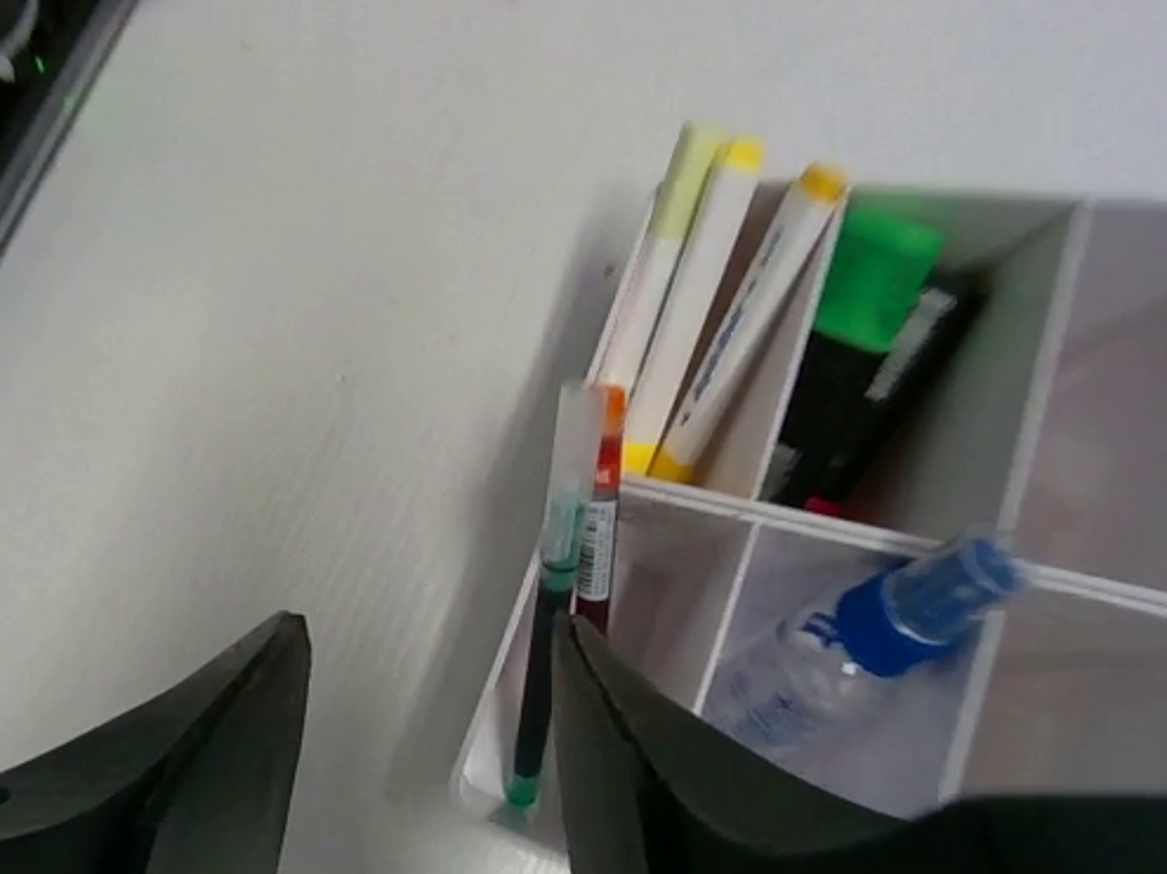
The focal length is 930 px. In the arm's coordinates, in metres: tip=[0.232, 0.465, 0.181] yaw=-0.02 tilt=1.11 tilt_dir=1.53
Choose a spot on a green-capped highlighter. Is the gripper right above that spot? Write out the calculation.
Green-capped highlighter: pixel (873, 309)
Going straight down, the gripper lands at: (426, 692)
Gap right in the picture ≈ 0.117 m
Gap up in the picture ≈ 0.097 m
Picture right, in the arm's axes = (cos(yaw), sin(yaw)) = (cos(-0.02), sin(-0.02)) = (1.000, -0.020)
Picture up, in the arm's axes = (-sin(yaw), cos(yaw)) = (0.020, 1.000)
Move = gap right × picture right + gap up × picture up = 0.117 × (1.000, -0.020) + 0.097 × (0.020, 1.000) = (0.119, 0.095) m
Goal = tip + move = (0.232, 0.465) + (0.119, 0.095) = (0.351, 0.560) m
Length of the move = √(0.119² + 0.095²) = 0.152 m
Lined up (within 0.02 m)? 0.152 ≥ 0.02, so no
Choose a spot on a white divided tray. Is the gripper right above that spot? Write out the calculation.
White divided tray: pixel (894, 545)
Going straight down, the gripper lands at: (426, 692)
Gap right in the picture ≈ 0.105 m
Gap up in the picture ≈ 0.028 m
Picture right, in the arm's axes = (cos(yaw), sin(yaw)) = (cos(-0.02), sin(-0.02)) = (1.000, -0.020)
Picture up, in the arm's axes = (-sin(yaw), cos(yaw)) = (0.020, 1.000)
Move = gap right × picture right + gap up × picture up = 0.105 × (1.000, -0.020) + 0.028 × (0.020, 1.000) = (0.106, 0.026) m
Goal = tip + move = (0.232, 0.465) + (0.106, 0.026) = (0.338, 0.491) m
Length of the move = √(0.106² + 0.026²) = 0.109 m
Lined up (within 0.02 m)? 0.109 ≥ 0.02, so no
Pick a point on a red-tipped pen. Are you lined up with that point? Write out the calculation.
Red-tipped pen: pixel (600, 510)
Going straight down, the gripper lands at: (426, 692)
Gap right in the picture ≈ 0.043 m
Gap up in the picture ≈ 0.041 m
Picture right, in the arm's axes = (cos(yaw), sin(yaw)) = (cos(-0.02), sin(-0.02)) = (1.000, -0.020)
Picture up, in the arm's axes = (-sin(yaw), cos(yaw)) = (0.020, 1.000)
Move = gap right × picture right + gap up × picture up = 0.043 × (1.000, -0.020) + 0.041 × (0.020, 1.000) = (0.044, 0.040) m
Goal = tip + move = (0.232, 0.465) + (0.044, 0.040) = (0.276, 0.505) m
Length of the move = √(0.044² + 0.040²) = 0.059 m
Lined up (within 0.02 m)? 0.059 ≥ 0.02, so no
